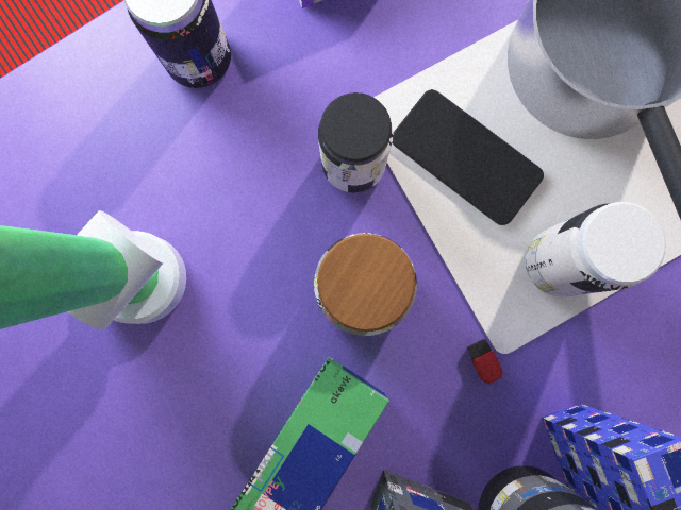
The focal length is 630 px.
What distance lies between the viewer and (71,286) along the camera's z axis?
352mm

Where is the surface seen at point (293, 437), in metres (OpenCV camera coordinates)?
(-0.040, 0.154, 0.529)

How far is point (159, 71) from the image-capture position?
64.0 centimetres

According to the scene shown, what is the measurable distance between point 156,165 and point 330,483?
13.71 inches

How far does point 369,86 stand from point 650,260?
319 mm

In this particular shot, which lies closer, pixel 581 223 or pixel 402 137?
pixel 581 223

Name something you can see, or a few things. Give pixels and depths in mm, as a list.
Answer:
- pot [626, 71]: 630 mm
- phone [467, 157]: 617 mm
- jar [354, 141]: 510 mm
- plug [485, 361]: 588 mm

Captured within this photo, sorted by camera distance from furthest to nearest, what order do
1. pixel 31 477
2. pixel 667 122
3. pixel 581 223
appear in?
pixel 31 477
pixel 667 122
pixel 581 223

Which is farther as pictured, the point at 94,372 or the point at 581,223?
the point at 94,372

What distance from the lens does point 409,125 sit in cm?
62.1

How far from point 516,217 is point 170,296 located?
1.124ft

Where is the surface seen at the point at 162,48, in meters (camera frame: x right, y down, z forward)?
(-0.154, -0.179, 0.544)

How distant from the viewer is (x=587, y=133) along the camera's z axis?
608 millimetres

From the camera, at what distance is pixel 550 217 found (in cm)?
61.8

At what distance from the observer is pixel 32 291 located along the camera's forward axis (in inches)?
11.52

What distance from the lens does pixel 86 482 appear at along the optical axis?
23.40 inches

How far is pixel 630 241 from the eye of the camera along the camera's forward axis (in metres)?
0.47

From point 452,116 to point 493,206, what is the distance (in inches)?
3.90
